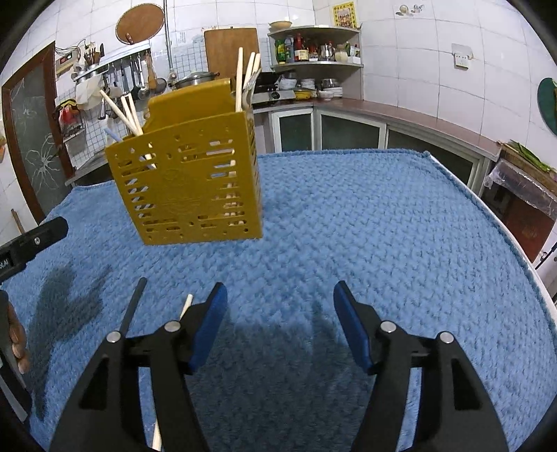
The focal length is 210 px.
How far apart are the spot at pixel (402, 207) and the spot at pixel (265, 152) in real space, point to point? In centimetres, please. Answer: Around 118.1 centimetres.
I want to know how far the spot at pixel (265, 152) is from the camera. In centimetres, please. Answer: Around 131.1 centimetres.
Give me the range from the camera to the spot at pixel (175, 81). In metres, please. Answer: Around 1.092 metres.
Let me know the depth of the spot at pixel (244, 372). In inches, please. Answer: Around 4.7 inches.
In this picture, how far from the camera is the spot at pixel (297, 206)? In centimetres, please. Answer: Around 27.0 centimetres.
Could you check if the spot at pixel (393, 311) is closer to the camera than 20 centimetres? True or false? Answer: True.
